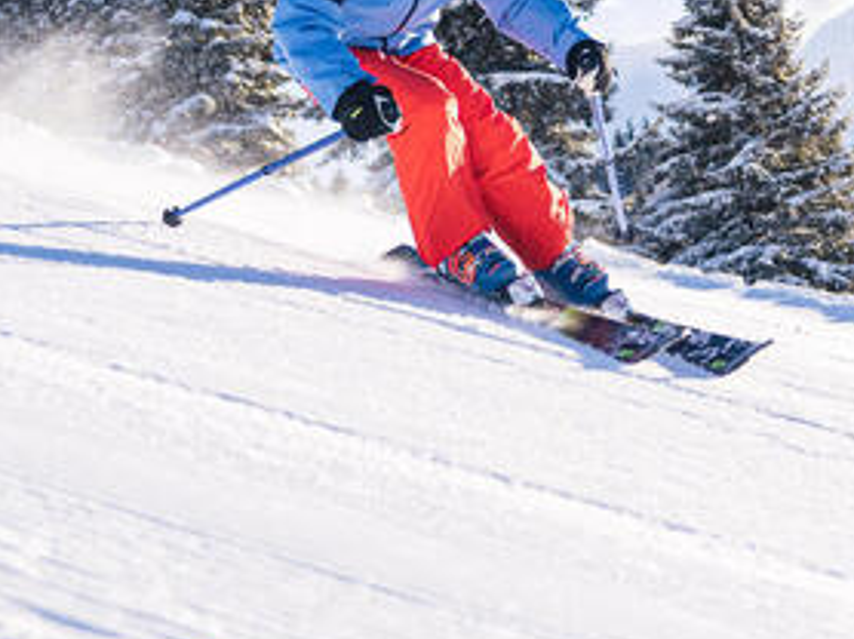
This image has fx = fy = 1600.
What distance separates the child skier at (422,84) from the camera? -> 4.57 meters.
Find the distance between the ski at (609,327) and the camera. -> 3.98 meters.
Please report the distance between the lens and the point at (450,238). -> 4.45 meters.
